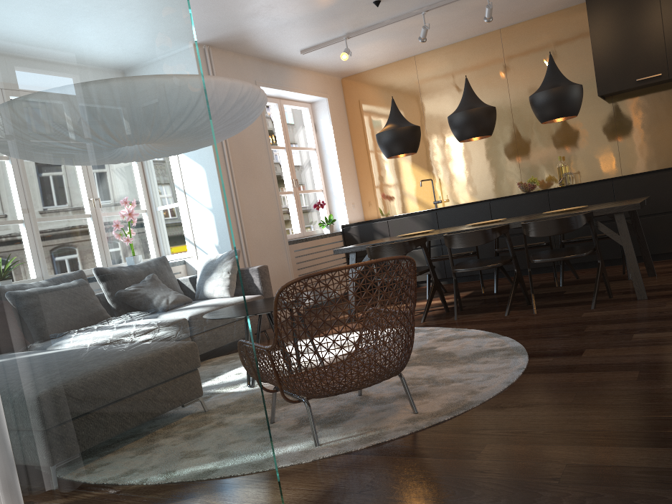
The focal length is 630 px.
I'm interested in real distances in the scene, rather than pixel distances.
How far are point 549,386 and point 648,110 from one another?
506 centimetres

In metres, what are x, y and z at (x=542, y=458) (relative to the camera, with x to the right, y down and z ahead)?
(0.68, 0.68, 2.06)

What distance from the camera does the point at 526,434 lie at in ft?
7.53

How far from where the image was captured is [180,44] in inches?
67.6

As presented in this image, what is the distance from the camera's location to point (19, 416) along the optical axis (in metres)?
2.30

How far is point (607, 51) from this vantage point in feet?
21.3

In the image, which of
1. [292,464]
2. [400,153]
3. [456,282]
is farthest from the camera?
[400,153]

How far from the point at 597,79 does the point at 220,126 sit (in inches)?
187

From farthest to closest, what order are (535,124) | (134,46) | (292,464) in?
(535,124) → (292,464) → (134,46)

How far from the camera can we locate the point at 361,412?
2890mm

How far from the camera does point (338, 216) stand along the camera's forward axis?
8.25 metres

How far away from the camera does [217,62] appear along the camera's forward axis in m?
6.36

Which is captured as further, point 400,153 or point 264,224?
point 264,224

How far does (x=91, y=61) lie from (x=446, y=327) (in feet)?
11.1

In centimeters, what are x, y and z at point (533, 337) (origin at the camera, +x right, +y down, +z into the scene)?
(122, 52, 387)

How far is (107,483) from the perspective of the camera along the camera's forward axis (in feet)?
6.91

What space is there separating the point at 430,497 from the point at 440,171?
252 inches

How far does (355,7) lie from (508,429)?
455cm

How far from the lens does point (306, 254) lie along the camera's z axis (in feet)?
23.8

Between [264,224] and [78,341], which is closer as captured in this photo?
[78,341]

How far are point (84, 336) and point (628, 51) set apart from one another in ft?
20.2

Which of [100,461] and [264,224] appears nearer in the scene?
[100,461]

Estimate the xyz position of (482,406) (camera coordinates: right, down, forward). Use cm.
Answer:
(63, 67, 271)
